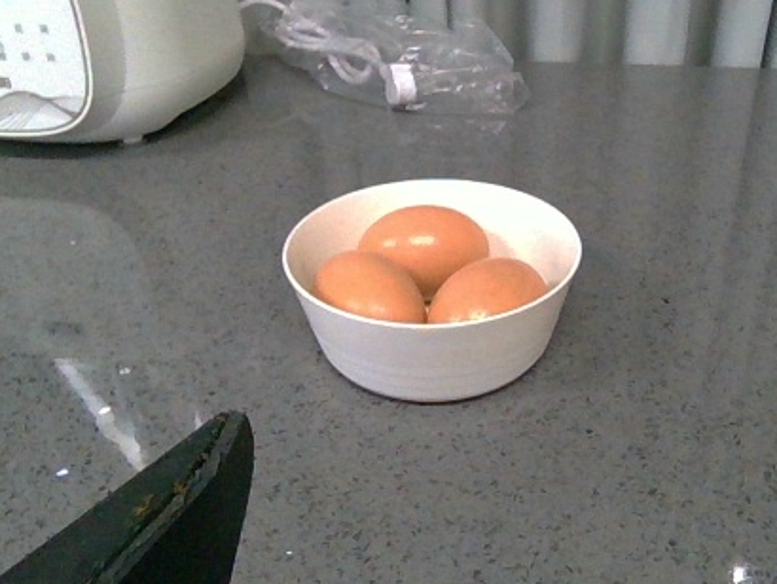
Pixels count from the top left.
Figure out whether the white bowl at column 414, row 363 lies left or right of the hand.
left
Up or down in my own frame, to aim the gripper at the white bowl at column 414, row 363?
down
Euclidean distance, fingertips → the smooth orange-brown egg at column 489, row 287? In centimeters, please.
18.3 cm
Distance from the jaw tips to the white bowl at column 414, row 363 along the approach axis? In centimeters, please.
14.2 cm
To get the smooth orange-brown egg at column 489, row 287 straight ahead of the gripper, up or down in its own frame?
down
